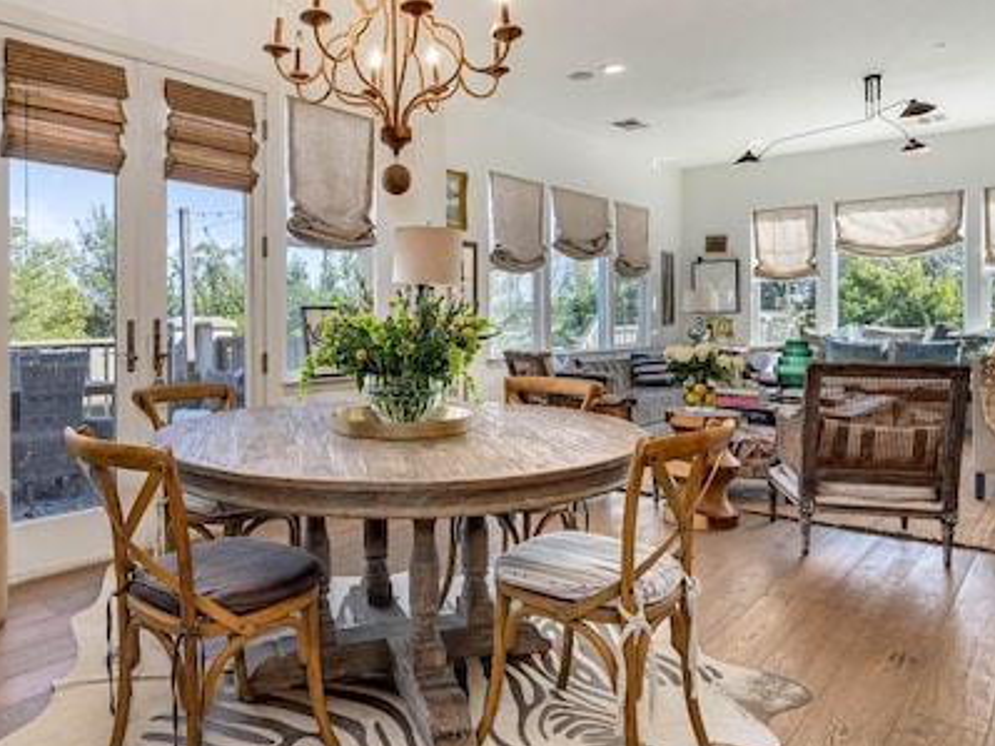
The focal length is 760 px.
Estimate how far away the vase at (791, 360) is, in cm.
588.5
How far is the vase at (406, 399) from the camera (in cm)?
215.1
